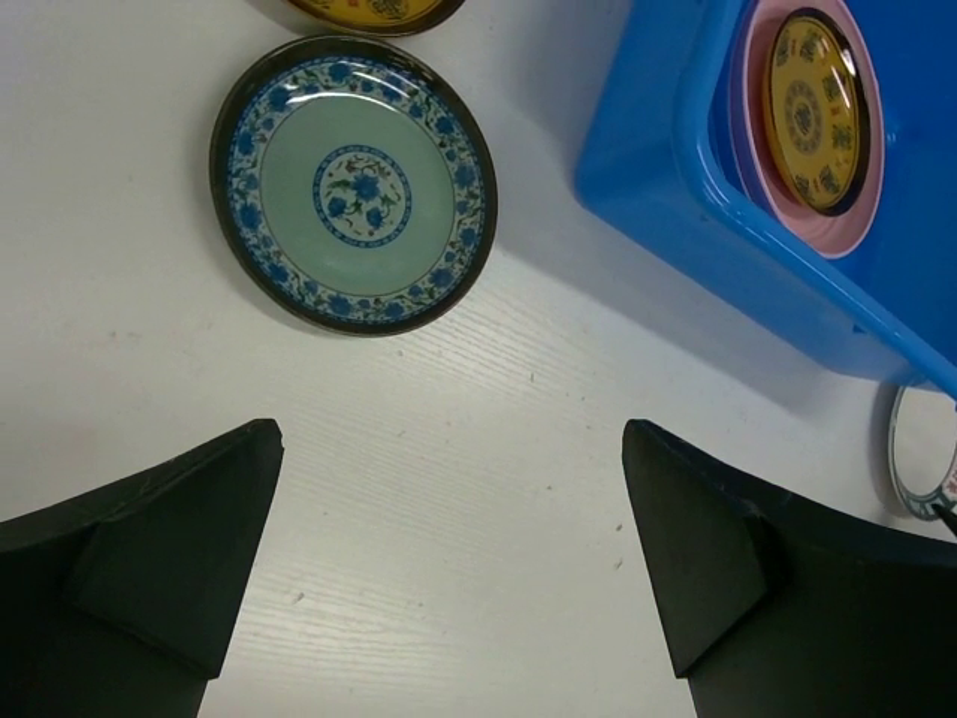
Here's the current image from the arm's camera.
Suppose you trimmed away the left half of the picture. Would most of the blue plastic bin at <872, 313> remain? yes
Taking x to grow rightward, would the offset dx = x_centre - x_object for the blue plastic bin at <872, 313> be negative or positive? negative
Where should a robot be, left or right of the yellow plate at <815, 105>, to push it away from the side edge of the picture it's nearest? right
